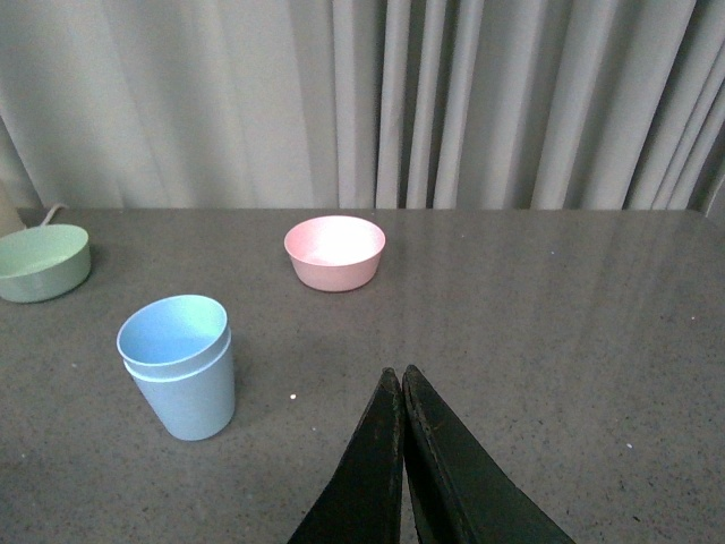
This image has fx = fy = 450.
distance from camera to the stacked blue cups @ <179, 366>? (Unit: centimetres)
Around 29.8 centimetres
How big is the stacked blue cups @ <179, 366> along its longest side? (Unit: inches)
Around 4.5 inches
